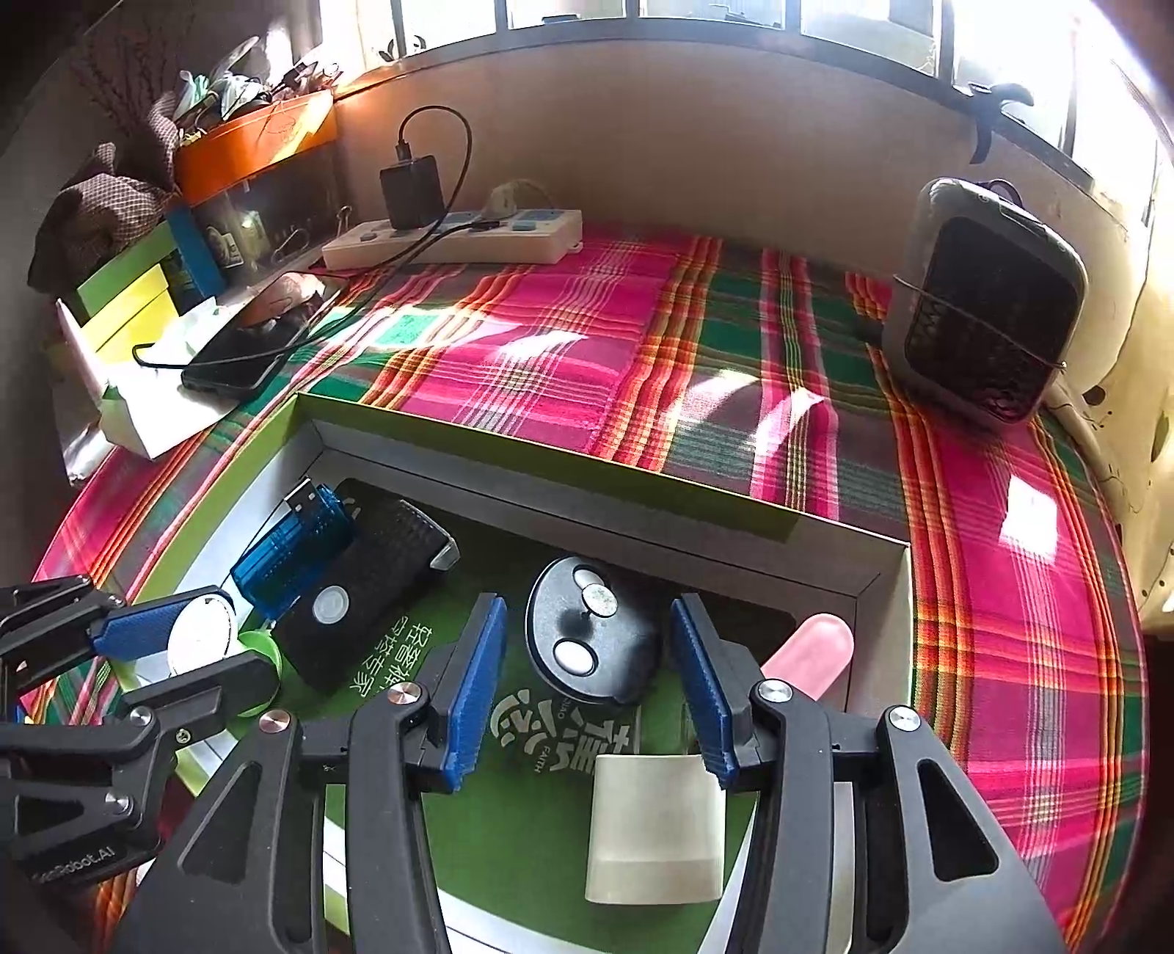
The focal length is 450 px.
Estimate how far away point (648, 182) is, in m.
0.347
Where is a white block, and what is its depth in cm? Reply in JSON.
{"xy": [657, 830], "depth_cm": 8.2}
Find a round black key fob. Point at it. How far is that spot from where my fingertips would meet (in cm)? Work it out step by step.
Where the fingertips would meet: pixel (587, 617), depth ~ 12.9 cm
Round black key fob: pixel (591, 639), depth ~ 11.4 cm
Forward = object depth - fingertip depth = 11.4 - 12.9 = -1.5 cm
Right of the fingertips ~ 0.1 cm
Down from the fingertips ~ 0.2 cm
Distance = sqrt(forward**2 + right**2 + down**2) = sqrt((-1.5)**2 + 0.1**2 + 0.2**2) = 1.5 cm
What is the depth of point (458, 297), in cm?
28.6
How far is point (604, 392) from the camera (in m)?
0.210
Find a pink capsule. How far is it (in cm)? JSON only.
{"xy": [811, 654], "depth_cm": 10.1}
